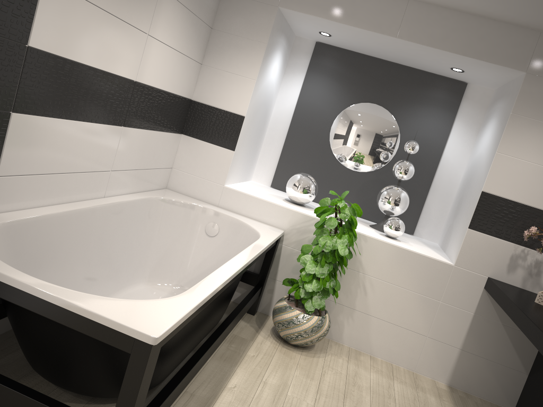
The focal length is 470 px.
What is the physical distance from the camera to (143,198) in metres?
3.19

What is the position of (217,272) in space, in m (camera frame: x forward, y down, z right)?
(2.17, 0.39, -0.25)

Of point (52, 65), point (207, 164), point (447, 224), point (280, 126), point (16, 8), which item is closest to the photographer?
point (16, 8)

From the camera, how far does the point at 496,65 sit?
10.5 ft

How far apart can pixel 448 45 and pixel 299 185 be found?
1.48 m

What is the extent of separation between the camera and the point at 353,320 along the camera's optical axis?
138 inches

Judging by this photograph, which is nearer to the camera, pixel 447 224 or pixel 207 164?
pixel 207 164

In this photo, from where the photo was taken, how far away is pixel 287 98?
435 centimetres

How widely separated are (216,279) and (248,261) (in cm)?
43

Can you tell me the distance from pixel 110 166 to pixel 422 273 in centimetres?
226

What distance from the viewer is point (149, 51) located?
2.82 meters

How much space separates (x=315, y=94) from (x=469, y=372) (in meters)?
2.57

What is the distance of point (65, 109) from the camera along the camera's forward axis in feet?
7.42

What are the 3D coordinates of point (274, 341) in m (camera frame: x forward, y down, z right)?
(3.24, 1.05, 0.02)

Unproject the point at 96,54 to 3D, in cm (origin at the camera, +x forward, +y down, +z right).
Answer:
(235, -67, -87)

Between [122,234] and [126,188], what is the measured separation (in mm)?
307

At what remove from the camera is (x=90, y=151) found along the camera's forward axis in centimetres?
257

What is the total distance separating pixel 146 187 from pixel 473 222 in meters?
2.33

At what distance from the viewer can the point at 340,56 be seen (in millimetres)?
4206

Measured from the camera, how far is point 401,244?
11.5 ft

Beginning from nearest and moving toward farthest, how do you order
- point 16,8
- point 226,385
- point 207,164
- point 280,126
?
point 16,8, point 226,385, point 207,164, point 280,126
